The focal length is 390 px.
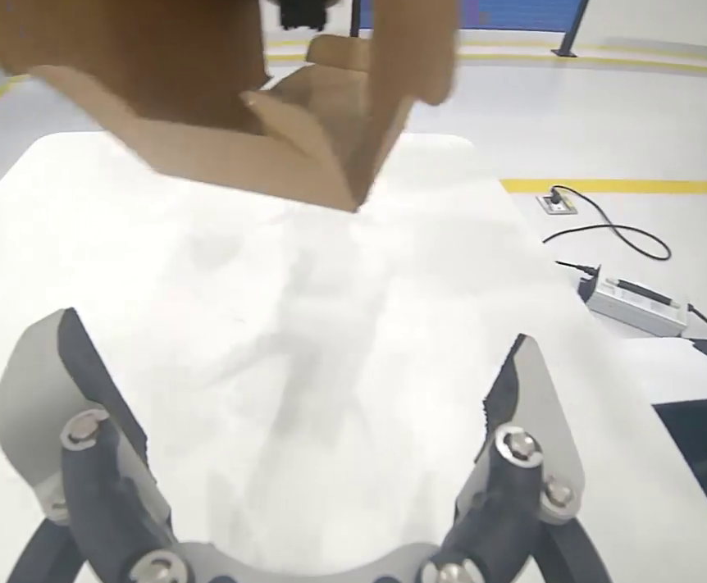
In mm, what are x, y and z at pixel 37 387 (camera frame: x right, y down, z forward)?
(-64, 19, 71)

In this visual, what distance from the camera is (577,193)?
164.0 cm

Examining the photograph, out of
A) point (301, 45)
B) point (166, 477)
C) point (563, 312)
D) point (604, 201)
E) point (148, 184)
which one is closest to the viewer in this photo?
point (166, 477)

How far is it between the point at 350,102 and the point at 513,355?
16.5 centimetres

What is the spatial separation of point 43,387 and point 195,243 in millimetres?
315

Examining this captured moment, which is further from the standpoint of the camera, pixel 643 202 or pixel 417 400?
pixel 643 202

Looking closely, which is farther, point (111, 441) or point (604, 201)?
point (604, 201)

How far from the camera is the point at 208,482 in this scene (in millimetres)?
216

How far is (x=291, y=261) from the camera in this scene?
1.189 feet

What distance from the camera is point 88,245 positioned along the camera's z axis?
0.352 metres

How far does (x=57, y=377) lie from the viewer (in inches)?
2.90

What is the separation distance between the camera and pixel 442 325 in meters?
0.326

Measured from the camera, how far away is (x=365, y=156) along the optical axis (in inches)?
4.88

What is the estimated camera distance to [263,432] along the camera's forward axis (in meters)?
0.243

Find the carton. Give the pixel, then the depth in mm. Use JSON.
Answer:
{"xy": [137, 43], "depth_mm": 123}

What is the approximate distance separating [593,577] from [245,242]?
0.354 meters

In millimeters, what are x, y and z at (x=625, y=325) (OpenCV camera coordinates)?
(769, 98, 1161)

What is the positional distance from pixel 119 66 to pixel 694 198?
215.3cm
